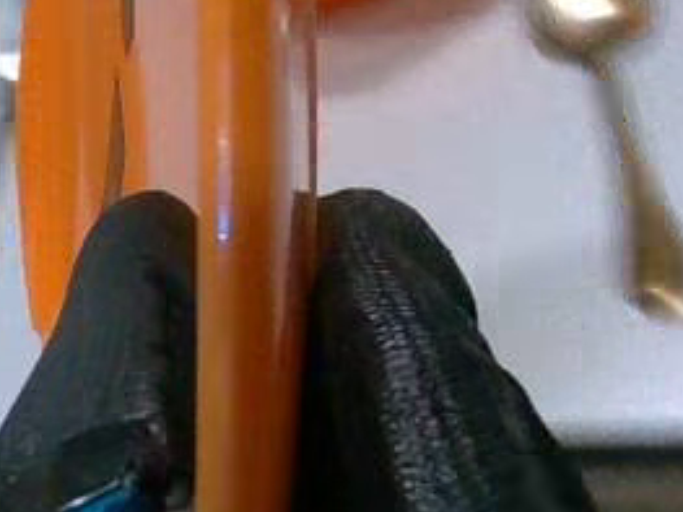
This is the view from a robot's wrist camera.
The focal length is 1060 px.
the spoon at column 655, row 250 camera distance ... 300 millimeters
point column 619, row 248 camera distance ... 304 millimeters
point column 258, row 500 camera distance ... 62 millimeters
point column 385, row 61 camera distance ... 418 millimeters
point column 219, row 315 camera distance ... 62 millimeters
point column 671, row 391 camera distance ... 267 millimeters
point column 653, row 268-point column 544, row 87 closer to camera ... Point column 653, row 268
